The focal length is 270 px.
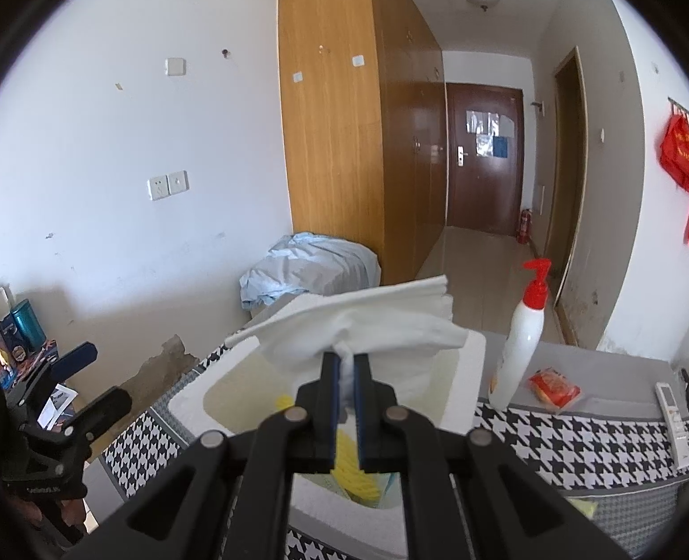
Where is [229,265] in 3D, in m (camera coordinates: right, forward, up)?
(-0.566, 1.265, 0.076)

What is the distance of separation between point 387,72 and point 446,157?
8.022ft

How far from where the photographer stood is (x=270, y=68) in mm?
1150

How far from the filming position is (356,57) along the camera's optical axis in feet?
3.336

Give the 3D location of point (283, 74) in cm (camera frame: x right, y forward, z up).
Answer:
(-34.3, 120.7, 117.7)

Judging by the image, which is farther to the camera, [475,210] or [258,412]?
[475,210]

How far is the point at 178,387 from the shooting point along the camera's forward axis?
0.358 m

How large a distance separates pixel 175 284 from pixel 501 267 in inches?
104.19

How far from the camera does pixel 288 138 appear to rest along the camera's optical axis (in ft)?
4.560

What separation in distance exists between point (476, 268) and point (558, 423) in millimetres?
2374

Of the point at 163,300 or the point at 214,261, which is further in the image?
the point at 214,261

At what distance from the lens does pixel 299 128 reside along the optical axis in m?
1.336

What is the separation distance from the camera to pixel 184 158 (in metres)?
0.914

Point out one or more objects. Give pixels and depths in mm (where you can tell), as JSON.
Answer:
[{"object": "red packet", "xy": [554, 387], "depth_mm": 277}, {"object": "folded white cloth", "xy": [371, 326], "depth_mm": 120}, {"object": "white remote", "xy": [674, 417]}]

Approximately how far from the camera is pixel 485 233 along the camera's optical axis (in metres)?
3.357

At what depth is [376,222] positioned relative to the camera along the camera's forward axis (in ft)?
4.561

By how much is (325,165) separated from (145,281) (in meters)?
1.048

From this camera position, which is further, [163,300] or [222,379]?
[163,300]
